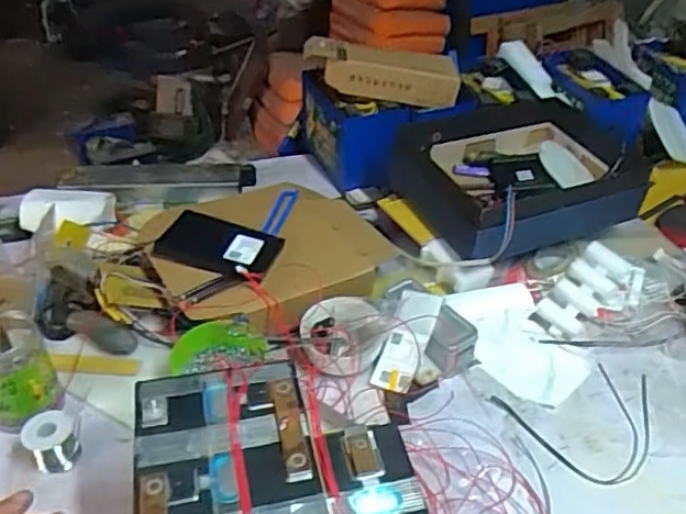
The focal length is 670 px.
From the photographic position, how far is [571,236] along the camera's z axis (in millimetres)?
1049

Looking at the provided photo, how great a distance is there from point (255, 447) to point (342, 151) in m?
0.739

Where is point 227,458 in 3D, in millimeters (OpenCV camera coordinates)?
(-98, 170, 569)

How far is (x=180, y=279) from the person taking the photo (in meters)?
0.966

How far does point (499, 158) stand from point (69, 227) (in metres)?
0.709

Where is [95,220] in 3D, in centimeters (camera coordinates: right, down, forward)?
(-41.1, -6.1, 113.5)

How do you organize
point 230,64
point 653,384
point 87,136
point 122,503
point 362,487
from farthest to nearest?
point 230,64, point 87,136, point 653,384, point 122,503, point 362,487

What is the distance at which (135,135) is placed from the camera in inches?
96.73

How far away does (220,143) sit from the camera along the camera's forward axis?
2789 millimetres

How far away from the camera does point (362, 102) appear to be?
118.4 centimetres

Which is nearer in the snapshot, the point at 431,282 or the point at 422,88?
the point at 431,282

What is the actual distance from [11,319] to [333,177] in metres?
0.628

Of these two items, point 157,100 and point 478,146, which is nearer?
point 478,146

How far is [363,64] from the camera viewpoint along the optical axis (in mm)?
1129

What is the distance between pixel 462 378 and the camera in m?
0.893

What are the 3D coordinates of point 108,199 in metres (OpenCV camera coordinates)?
(-0.397, -0.098, 1.156)

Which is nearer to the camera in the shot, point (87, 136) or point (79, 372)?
point (79, 372)

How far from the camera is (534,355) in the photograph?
92.1 cm

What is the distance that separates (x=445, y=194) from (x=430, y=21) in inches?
51.06

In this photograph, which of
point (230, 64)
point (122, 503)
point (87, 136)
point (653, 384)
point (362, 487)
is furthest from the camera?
point (230, 64)

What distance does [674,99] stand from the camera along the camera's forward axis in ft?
4.394

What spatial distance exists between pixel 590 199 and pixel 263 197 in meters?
0.517

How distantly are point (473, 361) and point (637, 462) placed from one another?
23.7cm
